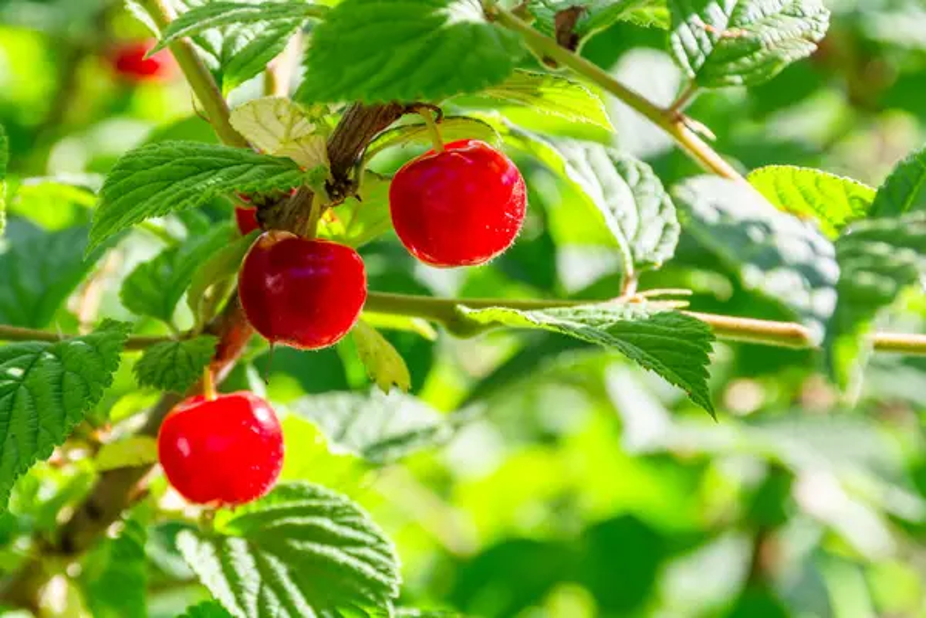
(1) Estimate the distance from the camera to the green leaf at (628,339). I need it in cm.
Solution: 19.3 cm
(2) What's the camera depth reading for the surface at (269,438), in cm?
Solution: 21.3 cm
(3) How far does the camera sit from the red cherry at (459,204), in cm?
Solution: 19.3 cm
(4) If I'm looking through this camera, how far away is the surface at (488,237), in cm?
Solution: 19.7 cm
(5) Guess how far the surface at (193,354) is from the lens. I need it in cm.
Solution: 20.7 cm
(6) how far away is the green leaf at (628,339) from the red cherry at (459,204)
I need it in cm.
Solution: 2.2 cm
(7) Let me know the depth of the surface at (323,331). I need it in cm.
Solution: 19.8 cm
